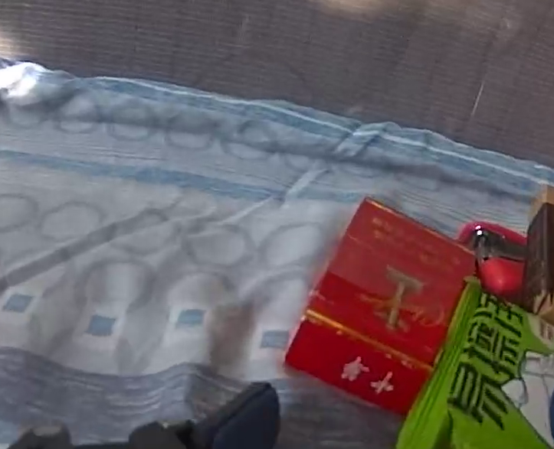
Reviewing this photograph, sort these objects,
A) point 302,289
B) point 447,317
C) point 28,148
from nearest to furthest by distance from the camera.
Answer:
point 447,317, point 302,289, point 28,148

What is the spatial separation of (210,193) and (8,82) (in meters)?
0.148

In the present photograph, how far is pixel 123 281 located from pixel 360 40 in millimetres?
184

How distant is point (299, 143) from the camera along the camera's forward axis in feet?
1.004

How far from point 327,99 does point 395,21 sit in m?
0.060

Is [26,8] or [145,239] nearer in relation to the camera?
[145,239]

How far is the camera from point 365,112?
0.329m

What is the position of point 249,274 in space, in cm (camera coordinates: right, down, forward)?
(-1.1, 1.9, 22.5)

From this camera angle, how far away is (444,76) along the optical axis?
12.33 inches

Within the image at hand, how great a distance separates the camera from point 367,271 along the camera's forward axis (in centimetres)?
20.2

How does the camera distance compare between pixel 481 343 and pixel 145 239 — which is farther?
pixel 145 239

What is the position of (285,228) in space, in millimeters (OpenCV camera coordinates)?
(4, 2, 250)

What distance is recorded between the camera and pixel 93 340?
189 mm

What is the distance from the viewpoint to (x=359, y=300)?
0.188 metres

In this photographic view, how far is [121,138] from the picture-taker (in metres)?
0.298

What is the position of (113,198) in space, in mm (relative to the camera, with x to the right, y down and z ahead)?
(-76, -12, 256)

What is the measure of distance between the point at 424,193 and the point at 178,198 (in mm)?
130

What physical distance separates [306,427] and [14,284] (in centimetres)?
12.2

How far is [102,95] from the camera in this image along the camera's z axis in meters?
0.303

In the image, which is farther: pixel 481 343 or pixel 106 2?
pixel 106 2

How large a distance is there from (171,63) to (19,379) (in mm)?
205

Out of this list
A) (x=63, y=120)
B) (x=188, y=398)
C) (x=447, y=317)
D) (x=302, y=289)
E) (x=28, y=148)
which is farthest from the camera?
(x=63, y=120)

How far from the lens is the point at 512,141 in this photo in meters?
0.334
